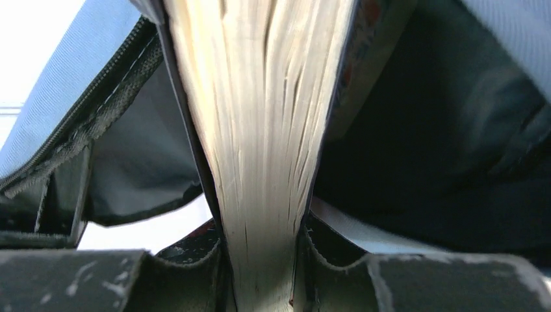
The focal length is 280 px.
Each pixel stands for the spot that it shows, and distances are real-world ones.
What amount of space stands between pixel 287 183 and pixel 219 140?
2.3 centimetres

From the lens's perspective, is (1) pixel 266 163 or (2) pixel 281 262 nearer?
(1) pixel 266 163

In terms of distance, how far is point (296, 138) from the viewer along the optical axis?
70 mm

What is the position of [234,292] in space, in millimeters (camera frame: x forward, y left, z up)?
(95, 14, -46)

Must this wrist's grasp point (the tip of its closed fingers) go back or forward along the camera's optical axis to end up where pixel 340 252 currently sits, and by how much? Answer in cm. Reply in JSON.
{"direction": "back", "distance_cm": 7.6}

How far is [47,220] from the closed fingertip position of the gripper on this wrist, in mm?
171

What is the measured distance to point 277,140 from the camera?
0.228 ft

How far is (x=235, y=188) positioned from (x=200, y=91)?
0.089 feet

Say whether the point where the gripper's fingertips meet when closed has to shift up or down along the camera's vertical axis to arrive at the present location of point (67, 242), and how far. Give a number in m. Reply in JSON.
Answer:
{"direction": "down", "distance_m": 0.040}

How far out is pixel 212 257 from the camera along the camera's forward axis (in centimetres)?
6.7

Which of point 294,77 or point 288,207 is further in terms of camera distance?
point 288,207

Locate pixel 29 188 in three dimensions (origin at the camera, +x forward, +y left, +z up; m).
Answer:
(0.187, 0.166, -0.021)

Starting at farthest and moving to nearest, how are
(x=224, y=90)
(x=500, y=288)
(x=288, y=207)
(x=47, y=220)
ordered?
(x=47, y=220) > (x=288, y=207) > (x=224, y=90) > (x=500, y=288)

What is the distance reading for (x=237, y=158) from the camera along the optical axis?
0.070 m

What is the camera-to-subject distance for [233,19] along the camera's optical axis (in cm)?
5.3

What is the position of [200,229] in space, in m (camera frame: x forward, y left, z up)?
(0.094, 0.025, -0.024)

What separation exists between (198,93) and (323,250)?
5.1cm

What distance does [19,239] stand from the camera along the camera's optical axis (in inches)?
7.39

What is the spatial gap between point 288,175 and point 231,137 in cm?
2.0

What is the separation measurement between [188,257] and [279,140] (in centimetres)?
3.6

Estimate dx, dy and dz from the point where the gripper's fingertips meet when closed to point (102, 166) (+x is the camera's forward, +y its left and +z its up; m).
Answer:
(0.066, 0.129, 0.014)

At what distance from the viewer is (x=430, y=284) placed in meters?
0.031

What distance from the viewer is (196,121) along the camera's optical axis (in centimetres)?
6.5

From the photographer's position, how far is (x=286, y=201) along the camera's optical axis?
0.081 meters

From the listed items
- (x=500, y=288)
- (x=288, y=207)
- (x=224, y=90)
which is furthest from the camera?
(x=288, y=207)

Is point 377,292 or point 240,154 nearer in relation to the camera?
point 377,292
